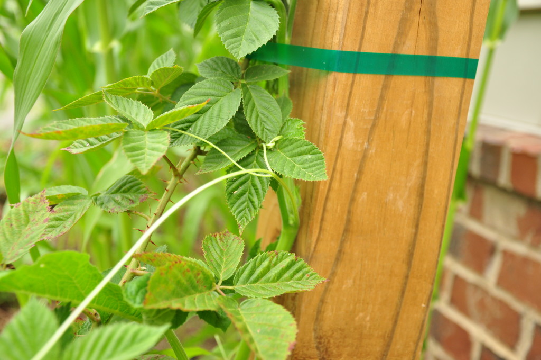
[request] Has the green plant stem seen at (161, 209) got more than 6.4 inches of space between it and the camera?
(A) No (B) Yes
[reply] (B) Yes
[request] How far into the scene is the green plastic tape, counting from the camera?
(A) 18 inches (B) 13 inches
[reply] (B) 13 inches
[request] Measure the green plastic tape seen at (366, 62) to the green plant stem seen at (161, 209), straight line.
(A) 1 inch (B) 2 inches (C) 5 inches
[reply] (C) 5 inches
